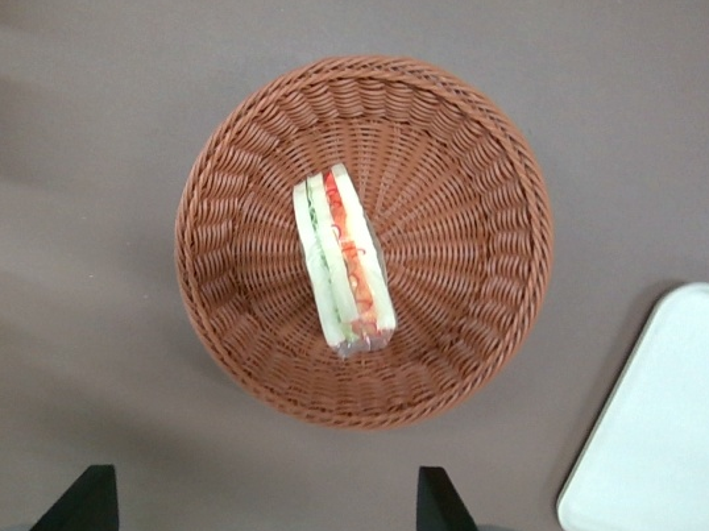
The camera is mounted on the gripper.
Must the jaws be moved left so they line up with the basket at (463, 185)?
No.

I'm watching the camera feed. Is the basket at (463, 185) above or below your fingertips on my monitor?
Above.

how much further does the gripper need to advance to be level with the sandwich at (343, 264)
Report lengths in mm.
Approximately 200 millimeters.

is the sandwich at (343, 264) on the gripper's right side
Yes.

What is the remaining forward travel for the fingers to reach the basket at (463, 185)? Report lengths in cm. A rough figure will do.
Approximately 28 centimeters.

